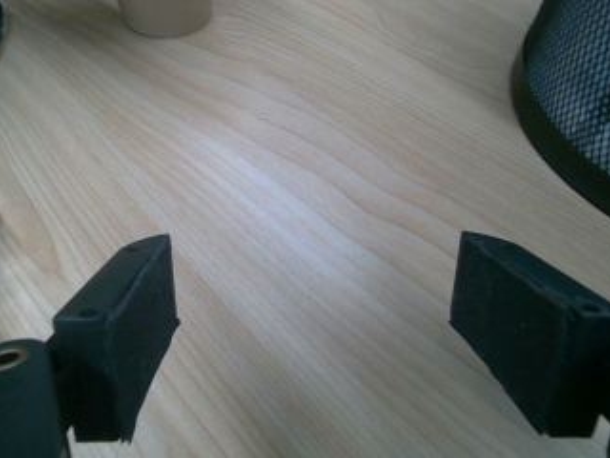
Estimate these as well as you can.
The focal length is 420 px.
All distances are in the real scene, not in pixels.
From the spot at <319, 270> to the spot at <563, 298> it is 92 mm.
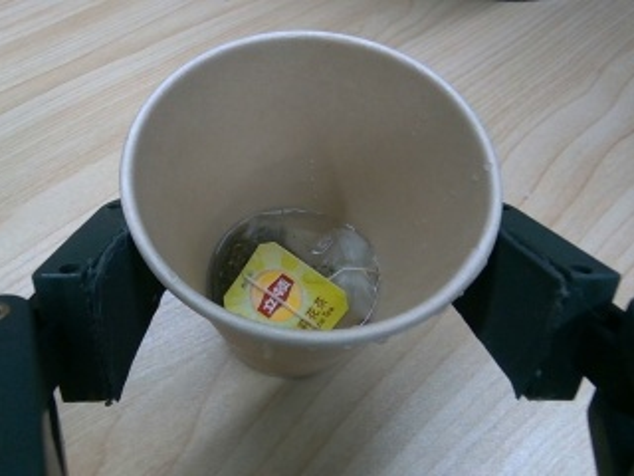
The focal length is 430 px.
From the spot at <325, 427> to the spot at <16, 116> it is 190 mm.
